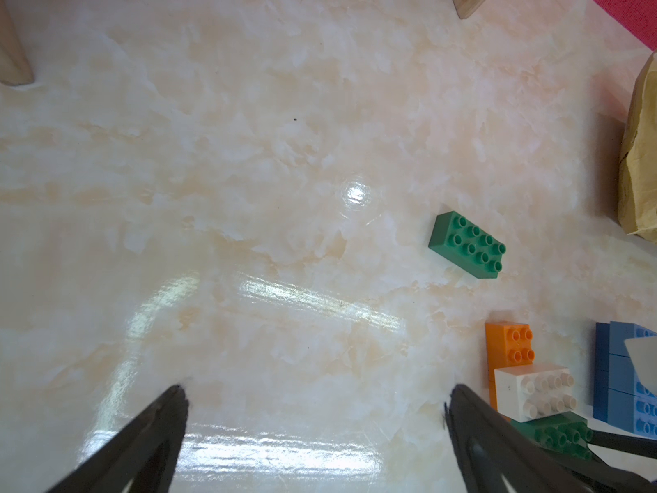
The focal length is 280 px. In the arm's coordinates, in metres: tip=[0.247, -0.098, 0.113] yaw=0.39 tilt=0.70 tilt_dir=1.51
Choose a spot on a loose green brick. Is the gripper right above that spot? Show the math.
Loose green brick: pixel (466, 245)
Where the gripper would land: (269, 342)
Gap right in the picture: about 0.161 m
Gap up in the picture: about 0.068 m
Picture right, in the arm's axes = (cos(yaw), sin(yaw)) = (cos(0.39), sin(0.39)) = (0.925, 0.380)
Picture up, in the arm's axes = (-sin(yaw), cos(yaw)) = (-0.380, 0.925)
Move = gap right * picture right + gap up * picture up = 0.161 * (0.925, 0.380) + 0.068 * (-0.380, 0.925) = (0.123, 0.124) m
Target = tip + move = (0.247, -0.098) + (0.123, 0.124) = (0.370, 0.026) m
Distance to move = sqrt(0.123^2 + 0.124^2) = 0.175 m
Lined up (within 0.02 m)? 0.175 >= 0.02, so no
